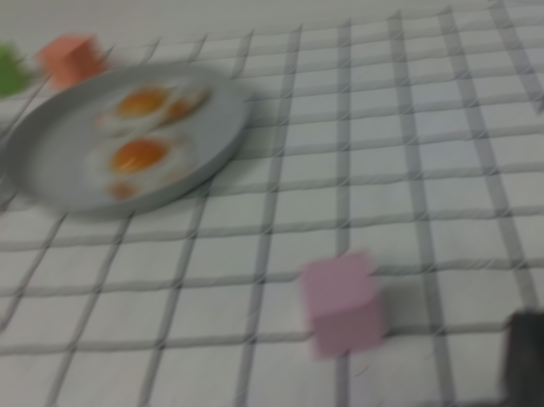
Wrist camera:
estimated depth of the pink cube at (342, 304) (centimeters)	24.1
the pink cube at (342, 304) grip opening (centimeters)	3.4
